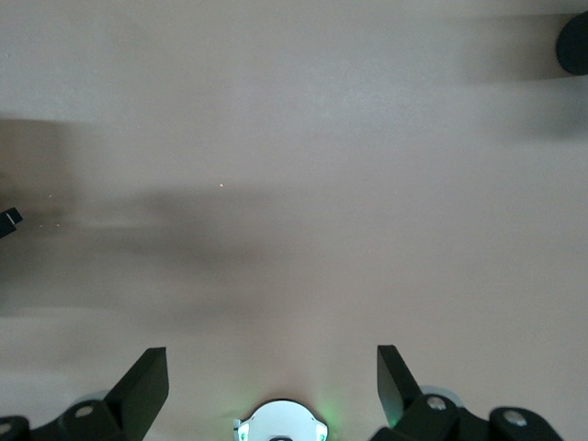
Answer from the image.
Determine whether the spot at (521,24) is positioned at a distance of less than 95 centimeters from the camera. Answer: yes
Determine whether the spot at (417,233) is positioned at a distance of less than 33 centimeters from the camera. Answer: no
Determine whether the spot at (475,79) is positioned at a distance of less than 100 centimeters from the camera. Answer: yes
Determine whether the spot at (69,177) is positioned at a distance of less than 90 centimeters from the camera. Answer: yes
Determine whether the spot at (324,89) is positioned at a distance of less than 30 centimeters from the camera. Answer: no
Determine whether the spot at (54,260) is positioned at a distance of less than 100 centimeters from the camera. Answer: yes
